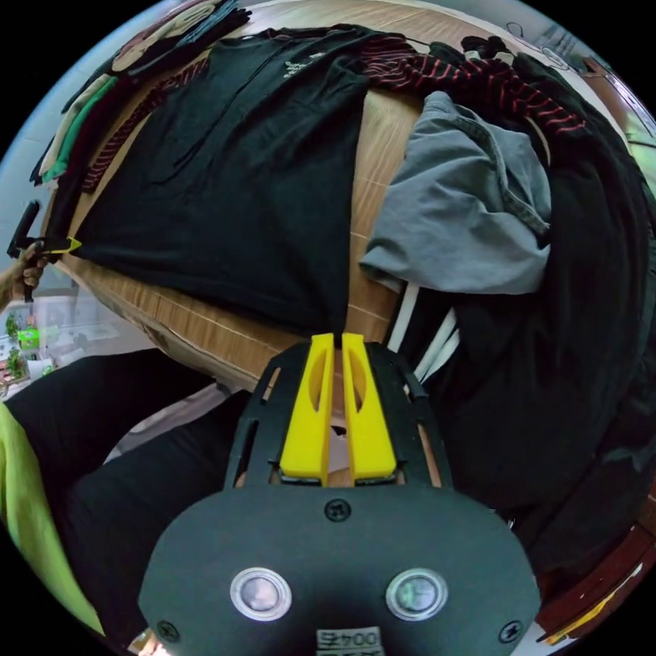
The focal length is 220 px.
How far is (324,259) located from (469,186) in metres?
0.134

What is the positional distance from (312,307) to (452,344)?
11.1 cm

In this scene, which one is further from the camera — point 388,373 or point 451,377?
point 451,377

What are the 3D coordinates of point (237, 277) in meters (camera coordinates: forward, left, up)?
(0.177, 0.079, 0.045)

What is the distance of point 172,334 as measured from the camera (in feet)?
0.637

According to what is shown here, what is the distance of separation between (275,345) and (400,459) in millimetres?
141

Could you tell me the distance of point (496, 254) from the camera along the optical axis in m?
0.125

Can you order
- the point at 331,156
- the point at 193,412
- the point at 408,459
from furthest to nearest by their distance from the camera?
the point at 193,412, the point at 331,156, the point at 408,459

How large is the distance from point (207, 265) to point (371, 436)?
19.5 cm

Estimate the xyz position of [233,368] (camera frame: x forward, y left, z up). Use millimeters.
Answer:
(183, 86, -35)

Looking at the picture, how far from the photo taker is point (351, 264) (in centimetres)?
17.1

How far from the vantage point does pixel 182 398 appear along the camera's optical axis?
564 millimetres

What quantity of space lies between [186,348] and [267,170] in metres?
0.188

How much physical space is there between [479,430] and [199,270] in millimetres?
283

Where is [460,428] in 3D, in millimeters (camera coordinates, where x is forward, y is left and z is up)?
(140, -106, -79)

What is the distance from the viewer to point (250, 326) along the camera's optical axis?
181 millimetres

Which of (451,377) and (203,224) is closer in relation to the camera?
(451,377)

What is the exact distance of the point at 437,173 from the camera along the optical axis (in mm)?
127

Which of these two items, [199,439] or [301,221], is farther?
[199,439]

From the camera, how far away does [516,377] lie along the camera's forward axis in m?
0.122

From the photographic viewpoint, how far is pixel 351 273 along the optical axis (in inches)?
6.73

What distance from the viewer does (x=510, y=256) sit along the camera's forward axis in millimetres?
117

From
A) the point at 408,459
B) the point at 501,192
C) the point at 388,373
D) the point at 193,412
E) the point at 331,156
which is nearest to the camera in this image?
the point at 408,459
